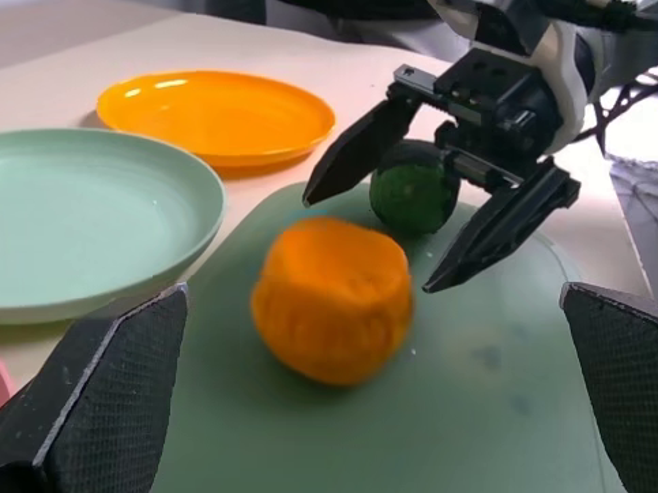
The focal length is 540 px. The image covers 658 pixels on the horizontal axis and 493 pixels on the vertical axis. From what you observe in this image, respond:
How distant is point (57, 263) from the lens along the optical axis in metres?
0.278

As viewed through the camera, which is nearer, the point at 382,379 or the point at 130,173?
the point at 382,379

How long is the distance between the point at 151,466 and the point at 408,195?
25.0 centimetres

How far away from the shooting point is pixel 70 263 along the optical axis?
27.9cm

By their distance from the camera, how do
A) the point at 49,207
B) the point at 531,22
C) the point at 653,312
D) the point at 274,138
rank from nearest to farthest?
the point at 653,312, the point at 531,22, the point at 49,207, the point at 274,138

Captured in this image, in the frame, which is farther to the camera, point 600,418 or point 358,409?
point 358,409

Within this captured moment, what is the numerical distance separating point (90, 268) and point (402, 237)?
179 millimetres

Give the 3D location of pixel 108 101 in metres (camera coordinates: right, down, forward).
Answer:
(-0.181, -0.119, 0.440)

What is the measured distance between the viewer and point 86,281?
0.268 metres

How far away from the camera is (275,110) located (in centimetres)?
50.4

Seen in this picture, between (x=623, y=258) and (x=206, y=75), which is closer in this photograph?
(x=623, y=258)

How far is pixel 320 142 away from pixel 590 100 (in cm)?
21.2

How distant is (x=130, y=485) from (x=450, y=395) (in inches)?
7.16

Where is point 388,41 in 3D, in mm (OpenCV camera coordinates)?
(99, -338, 885)

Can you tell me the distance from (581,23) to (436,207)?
0.461 ft

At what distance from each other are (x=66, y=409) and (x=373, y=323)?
159mm

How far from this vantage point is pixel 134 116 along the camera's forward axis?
451mm

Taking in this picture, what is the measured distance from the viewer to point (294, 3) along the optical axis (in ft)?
3.020

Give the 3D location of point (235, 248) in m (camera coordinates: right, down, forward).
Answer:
(-0.054, 0.001, 0.309)

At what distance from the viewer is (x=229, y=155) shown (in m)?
0.375

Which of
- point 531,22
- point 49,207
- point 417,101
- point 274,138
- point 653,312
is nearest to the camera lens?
point 653,312

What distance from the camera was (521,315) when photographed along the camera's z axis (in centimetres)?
28.6

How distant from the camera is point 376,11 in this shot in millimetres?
864
